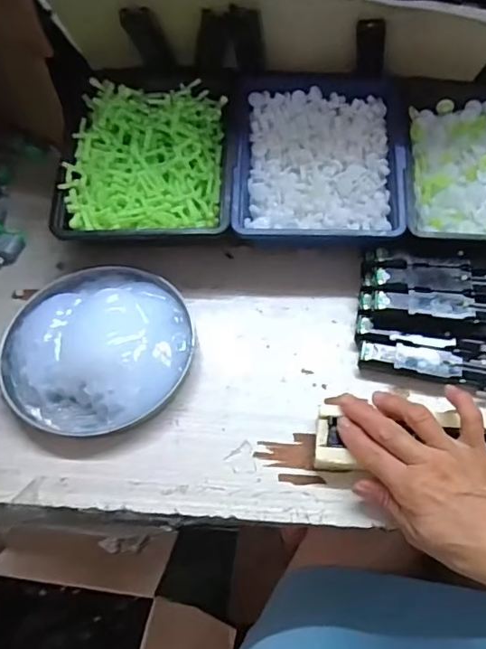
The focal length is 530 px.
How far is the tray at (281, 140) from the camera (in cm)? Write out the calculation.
Endpoints: (232, 155), (406, 155)
Physical size ≈ 15.4 cm
Size in the image = 406 − 232 = 174 px
Distance = focal length × physical size ÷ size in the image = 530 × 15.4 ÷ 174 = 46.9 cm
